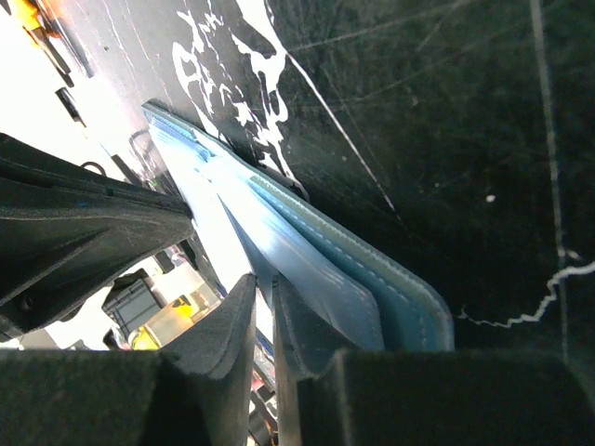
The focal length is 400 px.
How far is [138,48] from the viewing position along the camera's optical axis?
13.4 centimetres

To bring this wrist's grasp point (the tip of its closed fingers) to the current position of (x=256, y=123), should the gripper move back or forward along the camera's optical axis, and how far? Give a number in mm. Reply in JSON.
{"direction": "back", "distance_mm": 56}

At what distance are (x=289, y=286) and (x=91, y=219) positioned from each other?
0.268 feet

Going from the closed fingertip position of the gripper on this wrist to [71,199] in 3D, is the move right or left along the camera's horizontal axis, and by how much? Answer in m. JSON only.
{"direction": "left", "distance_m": 0.067}

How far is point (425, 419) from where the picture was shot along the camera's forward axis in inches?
1.20

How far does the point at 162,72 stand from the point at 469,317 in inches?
4.46

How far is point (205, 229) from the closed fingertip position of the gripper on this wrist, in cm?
4.0

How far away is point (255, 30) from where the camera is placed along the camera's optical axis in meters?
0.070

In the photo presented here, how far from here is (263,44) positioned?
70 millimetres

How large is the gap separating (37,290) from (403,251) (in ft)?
0.492

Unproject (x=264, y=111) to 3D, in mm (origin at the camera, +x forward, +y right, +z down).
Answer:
(86, -7, -24)

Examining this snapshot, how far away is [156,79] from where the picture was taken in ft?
0.449

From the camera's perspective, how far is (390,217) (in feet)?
0.235

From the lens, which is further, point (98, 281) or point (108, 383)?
point (98, 281)

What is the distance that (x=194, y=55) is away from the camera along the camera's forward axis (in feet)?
0.320

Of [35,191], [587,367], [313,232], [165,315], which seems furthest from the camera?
[165,315]

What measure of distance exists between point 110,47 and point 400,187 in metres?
0.155

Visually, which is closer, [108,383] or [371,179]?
[108,383]

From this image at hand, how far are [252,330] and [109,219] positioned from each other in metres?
0.091

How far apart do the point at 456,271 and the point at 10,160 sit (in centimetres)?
14.2

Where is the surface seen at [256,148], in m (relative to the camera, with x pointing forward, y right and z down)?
(0.102, -0.011, -0.019)

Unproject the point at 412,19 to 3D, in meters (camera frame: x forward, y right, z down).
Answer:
(0.045, 0.012, -0.022)

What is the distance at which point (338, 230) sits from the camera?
0.083 m

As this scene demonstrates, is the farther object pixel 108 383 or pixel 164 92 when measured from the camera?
pixel 164 92

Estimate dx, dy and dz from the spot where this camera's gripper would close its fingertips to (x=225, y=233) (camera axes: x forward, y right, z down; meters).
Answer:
(0.001, -0.014, -0.017)

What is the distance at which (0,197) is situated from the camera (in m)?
0.118

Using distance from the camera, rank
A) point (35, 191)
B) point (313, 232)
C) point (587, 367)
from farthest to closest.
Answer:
point (35, 191) > point (313, 232) > point (587, 367)
